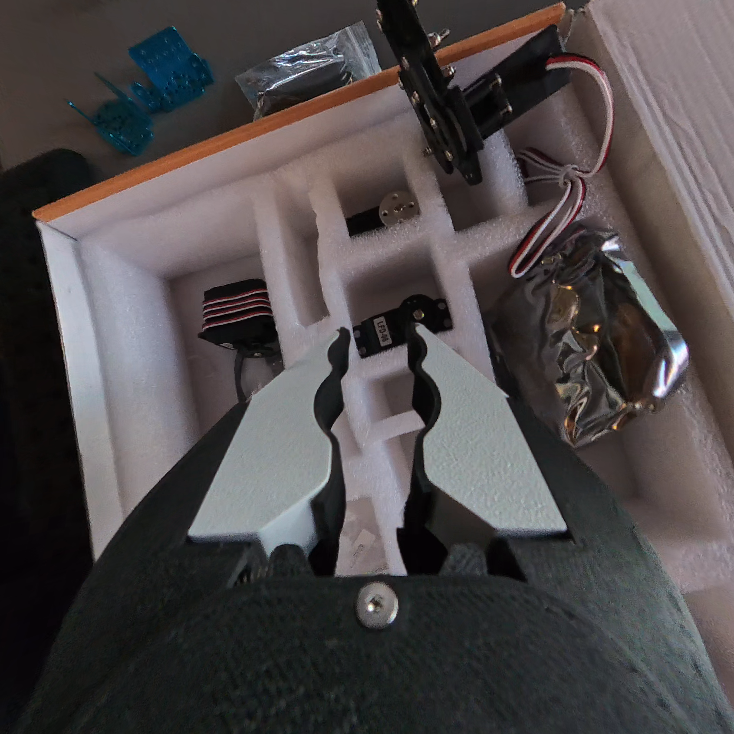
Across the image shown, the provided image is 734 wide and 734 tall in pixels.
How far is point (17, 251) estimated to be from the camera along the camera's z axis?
11.11 inches

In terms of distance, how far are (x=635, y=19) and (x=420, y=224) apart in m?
0.127

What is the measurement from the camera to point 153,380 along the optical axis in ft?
0.703

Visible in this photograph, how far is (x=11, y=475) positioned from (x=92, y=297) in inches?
6.86

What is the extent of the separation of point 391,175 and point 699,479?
20.0 cm

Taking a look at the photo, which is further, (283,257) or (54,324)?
(54,324)

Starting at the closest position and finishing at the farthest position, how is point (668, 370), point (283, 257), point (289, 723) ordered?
point (289, 723) → point (668, 370) → point (283, 257)

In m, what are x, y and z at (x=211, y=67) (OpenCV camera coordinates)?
(-0.126, -0.245, 0.287)

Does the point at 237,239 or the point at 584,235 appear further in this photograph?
the point at 237,239

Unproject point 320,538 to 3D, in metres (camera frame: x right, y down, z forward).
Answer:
(-0.010, 0.037, 0.078)

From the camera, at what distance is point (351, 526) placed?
0.220m

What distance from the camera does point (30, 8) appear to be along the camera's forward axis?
0.327 meters

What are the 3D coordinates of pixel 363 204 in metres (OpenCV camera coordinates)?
(-0.001, -0.093, 0.197)

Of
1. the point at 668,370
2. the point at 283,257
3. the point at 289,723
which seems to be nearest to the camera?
the point at 289,723

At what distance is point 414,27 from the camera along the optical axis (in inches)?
5.09

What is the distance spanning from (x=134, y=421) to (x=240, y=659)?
0.183 meters

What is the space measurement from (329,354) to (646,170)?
16.0 centimetres

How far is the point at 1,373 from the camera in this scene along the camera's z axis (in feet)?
0.915

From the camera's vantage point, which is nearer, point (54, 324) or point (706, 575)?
point (706, 575)

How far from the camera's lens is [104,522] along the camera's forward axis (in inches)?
6.95

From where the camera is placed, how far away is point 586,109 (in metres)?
0.159

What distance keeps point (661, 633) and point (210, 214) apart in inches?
9.32

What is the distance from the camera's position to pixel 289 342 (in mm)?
184
